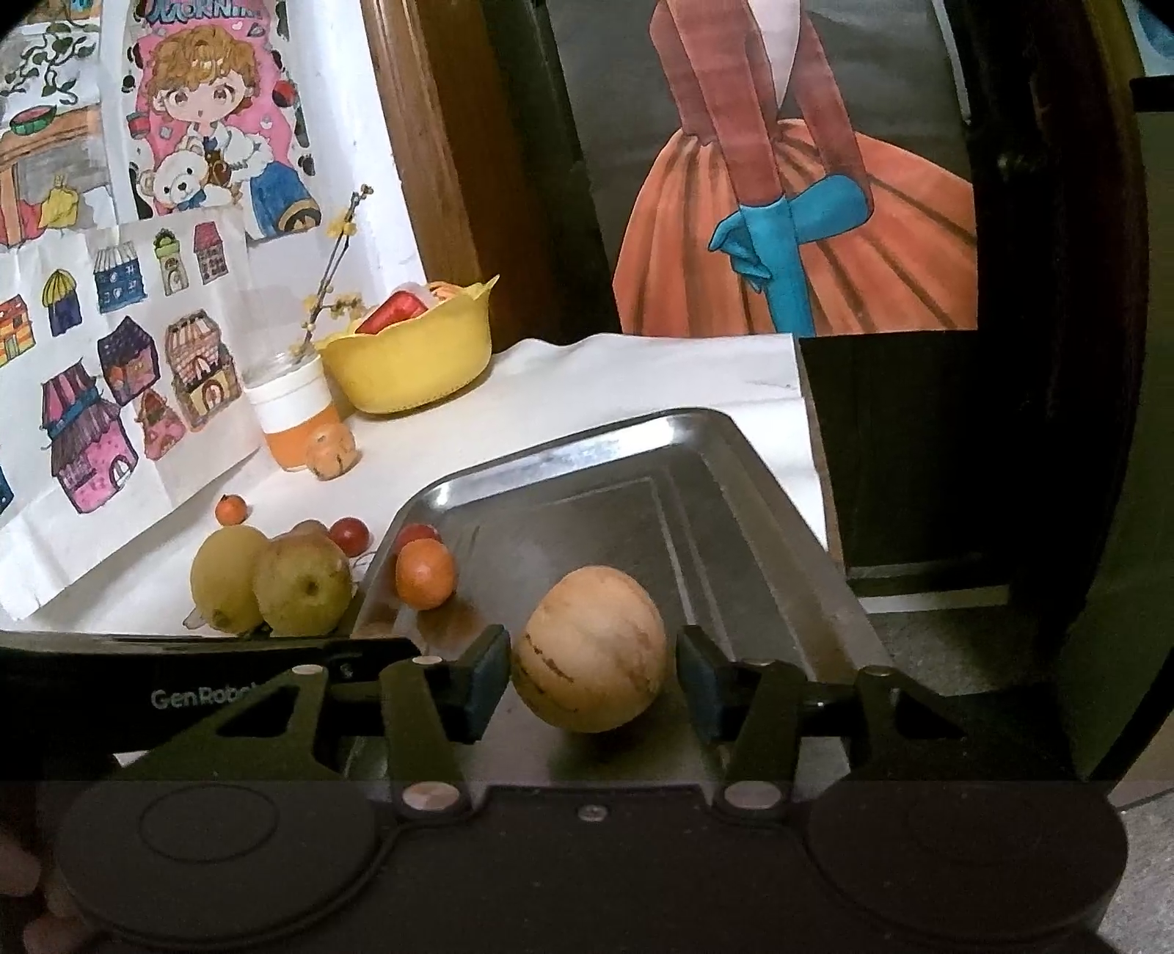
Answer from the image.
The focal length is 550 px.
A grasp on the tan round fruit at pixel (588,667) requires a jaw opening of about 3.6 cm.
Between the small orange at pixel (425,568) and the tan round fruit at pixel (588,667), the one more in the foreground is the tan round fruit.
